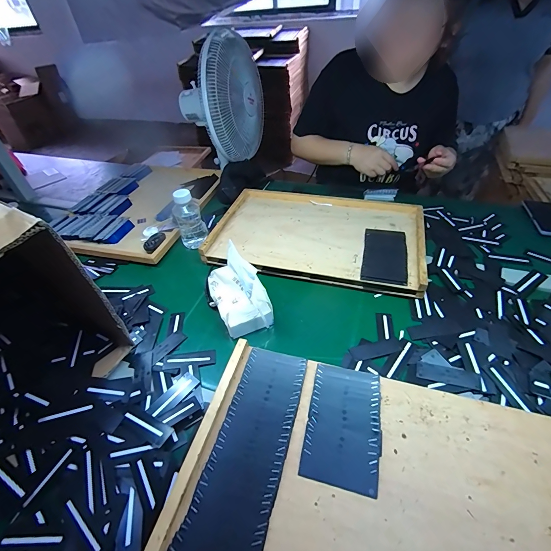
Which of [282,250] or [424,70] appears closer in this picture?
[282,250]

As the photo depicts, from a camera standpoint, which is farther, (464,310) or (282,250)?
(282,250)

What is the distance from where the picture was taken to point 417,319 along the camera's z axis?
58.6 centimetres

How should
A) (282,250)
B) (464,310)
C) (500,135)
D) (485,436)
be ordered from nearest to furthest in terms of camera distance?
(485,436) → (464,310) → (282,250) → (500,135)

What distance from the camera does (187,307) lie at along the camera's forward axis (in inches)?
25.57

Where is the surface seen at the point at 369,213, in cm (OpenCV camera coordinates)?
(25.2, -16.7, 81.2)

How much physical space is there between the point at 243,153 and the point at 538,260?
0.974m

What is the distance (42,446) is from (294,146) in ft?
3.297

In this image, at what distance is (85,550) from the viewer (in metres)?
0.362

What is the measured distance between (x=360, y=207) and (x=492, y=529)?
69.0cm

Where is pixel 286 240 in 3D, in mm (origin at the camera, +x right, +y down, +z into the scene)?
(26, -86, 748)

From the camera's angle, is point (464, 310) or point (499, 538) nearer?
point (499, 538)

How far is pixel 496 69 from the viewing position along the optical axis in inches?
47.55

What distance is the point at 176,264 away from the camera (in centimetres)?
76.3

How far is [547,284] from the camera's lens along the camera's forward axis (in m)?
0.623

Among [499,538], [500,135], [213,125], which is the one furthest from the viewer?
[500,135]

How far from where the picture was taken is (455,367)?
0.500 meters

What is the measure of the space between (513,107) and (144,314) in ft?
5.241

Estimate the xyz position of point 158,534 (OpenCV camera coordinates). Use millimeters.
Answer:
(-125, 277, 325)

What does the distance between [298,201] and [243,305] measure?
0.446 metres

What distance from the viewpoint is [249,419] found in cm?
41.3

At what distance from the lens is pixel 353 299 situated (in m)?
0.628

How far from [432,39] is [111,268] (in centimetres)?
98.2
